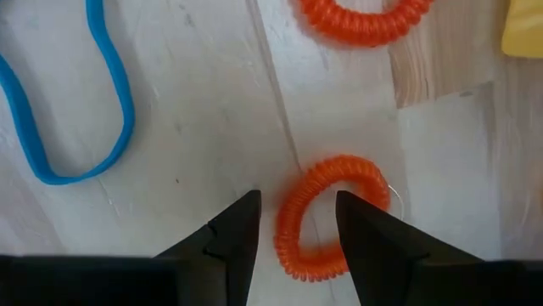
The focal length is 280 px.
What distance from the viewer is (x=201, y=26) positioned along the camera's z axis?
3.39 inches

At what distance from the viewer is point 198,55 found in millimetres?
88

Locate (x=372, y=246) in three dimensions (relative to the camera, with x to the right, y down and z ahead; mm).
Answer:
(27, 25, 74)

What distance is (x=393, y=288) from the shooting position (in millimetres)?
65

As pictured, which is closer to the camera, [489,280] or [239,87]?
[489,280]

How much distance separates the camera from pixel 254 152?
9.9cm

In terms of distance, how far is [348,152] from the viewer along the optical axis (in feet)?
0.345

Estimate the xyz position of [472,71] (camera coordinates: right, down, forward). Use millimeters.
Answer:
(76, -32, 104)

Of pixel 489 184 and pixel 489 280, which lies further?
pixel 489 184

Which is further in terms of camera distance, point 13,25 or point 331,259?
point 331,259

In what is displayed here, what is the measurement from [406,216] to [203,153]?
3.49 inches

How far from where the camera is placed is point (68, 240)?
9.7cm

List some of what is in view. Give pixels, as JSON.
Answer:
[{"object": "blue rubber band", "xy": [72, 111]}, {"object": "orange coiled band", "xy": [330, 216]}]

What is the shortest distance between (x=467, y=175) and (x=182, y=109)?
119 millimetres

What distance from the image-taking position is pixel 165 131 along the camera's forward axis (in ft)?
0.304

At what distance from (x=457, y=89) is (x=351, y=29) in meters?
0.051

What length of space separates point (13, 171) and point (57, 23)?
49mm

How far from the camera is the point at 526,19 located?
99 mm
